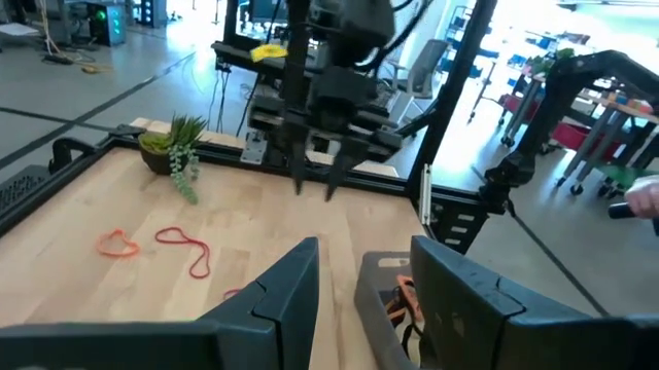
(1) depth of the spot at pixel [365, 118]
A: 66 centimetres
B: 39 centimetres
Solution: B
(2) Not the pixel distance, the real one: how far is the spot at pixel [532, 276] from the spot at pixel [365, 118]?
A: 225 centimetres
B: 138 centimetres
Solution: A
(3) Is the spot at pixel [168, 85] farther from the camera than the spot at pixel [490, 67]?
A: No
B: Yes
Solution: A
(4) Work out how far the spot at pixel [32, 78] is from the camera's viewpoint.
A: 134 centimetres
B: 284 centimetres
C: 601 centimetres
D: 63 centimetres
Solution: B
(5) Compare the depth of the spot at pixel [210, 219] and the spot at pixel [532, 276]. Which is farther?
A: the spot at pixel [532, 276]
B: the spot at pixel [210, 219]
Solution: A
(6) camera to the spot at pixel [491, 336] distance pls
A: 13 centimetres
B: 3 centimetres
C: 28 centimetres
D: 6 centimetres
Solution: D
